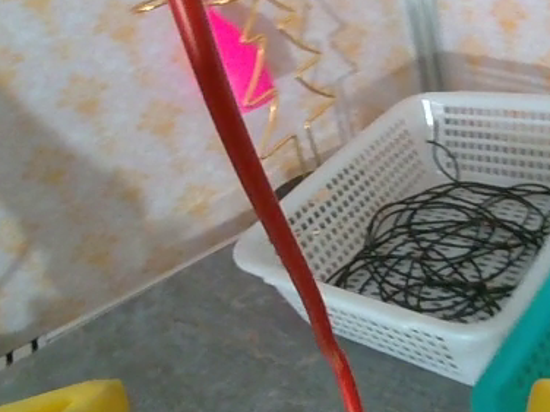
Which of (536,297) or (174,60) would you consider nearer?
(536,297)

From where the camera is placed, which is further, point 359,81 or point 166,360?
point 359,81

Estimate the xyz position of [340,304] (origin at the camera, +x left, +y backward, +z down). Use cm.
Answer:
(-4.9, -42.2, 7.3)

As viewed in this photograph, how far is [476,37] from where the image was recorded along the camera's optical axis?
0.758 meters

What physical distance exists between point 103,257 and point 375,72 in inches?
18.09

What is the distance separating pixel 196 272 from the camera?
2.299 feet

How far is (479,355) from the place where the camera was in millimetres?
381

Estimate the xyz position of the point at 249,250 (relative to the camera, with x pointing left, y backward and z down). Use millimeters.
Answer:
(23, -531, 41)

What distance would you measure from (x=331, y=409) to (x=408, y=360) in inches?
2.99

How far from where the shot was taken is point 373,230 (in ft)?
2.081

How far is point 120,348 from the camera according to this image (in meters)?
0.624

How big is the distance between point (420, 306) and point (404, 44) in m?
0.460

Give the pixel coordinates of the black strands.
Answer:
(454, 241)

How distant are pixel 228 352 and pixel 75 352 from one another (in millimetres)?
187

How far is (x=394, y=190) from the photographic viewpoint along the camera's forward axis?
2.210 feet

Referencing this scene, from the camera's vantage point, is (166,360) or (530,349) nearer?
(530,349)

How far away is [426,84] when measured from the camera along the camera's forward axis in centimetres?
86.3

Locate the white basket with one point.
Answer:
(348, 285)

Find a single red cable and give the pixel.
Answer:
(245, 174)

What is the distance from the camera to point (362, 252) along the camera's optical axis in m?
0.610
